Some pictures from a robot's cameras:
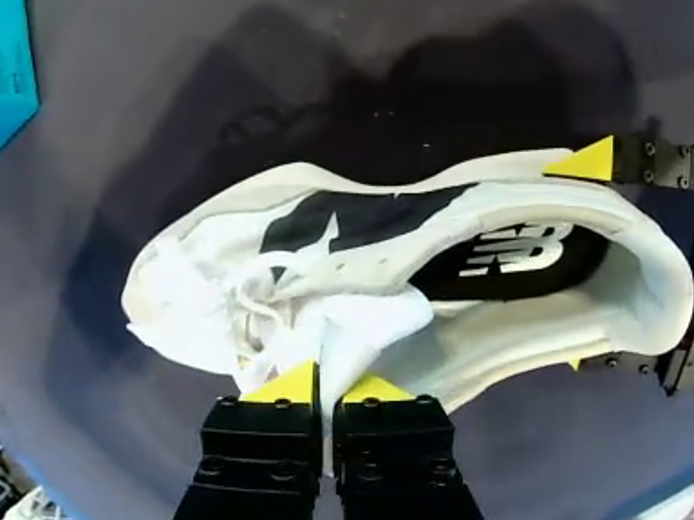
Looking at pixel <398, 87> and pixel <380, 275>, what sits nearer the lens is pixel <380, 275>.
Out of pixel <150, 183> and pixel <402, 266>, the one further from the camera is pixel <150, 183>.
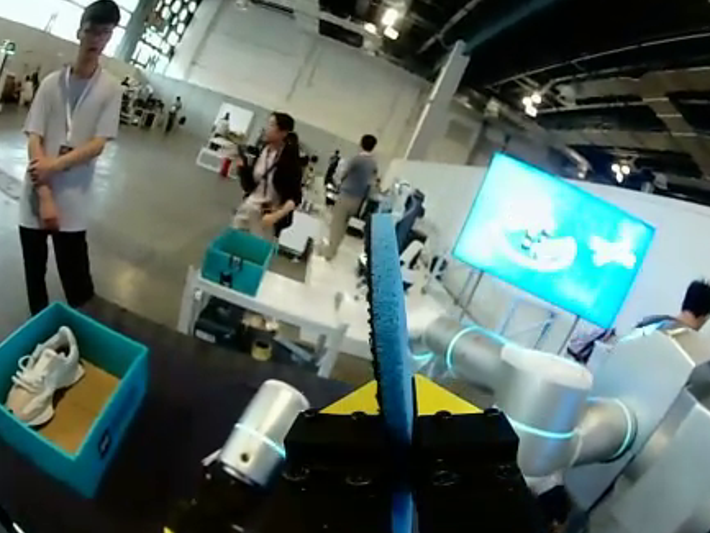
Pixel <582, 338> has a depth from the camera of 253.5 centimetres.
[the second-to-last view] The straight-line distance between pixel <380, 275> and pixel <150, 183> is 18.6 centimetres.
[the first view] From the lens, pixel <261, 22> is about 18.5 centimetres away.
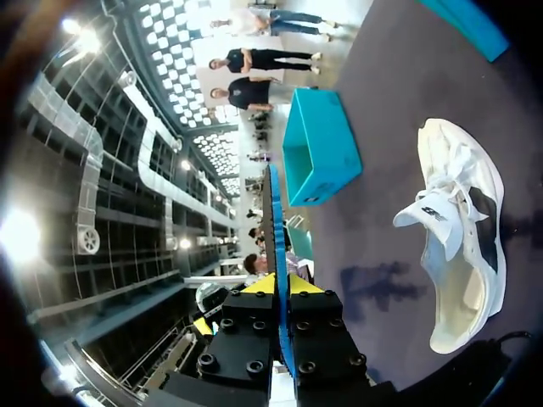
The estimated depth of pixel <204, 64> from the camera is 324.8 centimetres.
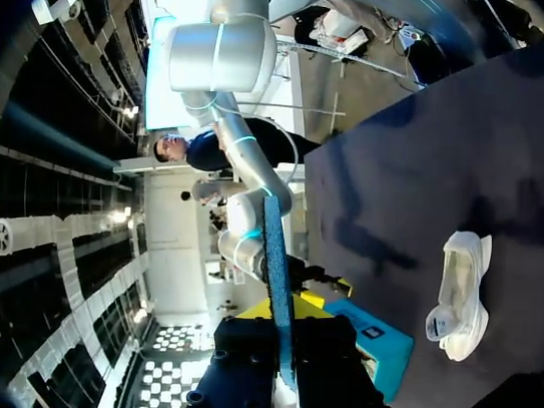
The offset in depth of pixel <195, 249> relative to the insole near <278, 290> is 730.0 centimetres.
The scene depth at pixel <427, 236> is 39.8 centimetres.
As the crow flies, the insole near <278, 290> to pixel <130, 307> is 810.7 centimetres.
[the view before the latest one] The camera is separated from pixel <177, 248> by 586.6 centimetres.
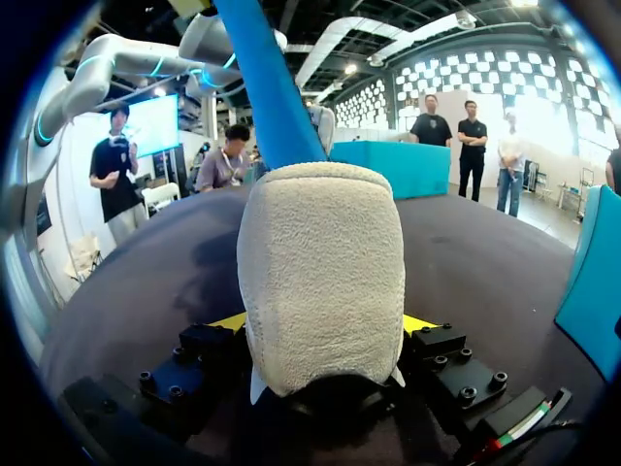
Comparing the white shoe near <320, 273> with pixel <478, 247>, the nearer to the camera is the white shoe near <320, 273>.
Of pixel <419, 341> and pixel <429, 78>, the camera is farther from pixel <429, 78>.
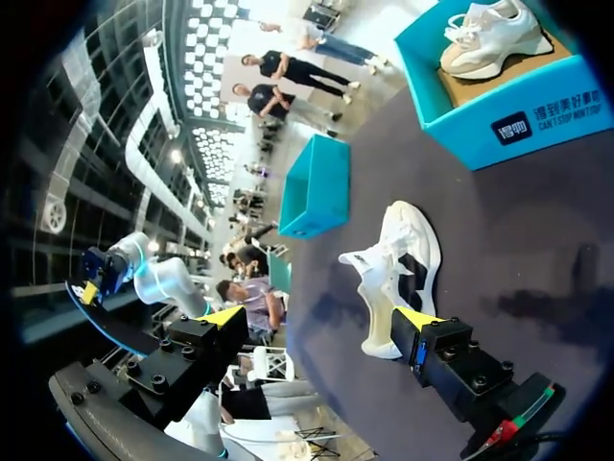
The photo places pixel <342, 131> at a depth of 254.1 centimetres.
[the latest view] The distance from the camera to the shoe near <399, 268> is 30.1 centimetres.
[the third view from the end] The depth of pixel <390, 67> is 122.0 centimetres.
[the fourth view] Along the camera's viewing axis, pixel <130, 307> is 549.2 centimetres out.
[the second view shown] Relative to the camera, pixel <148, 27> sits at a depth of 576.7 centimetres.
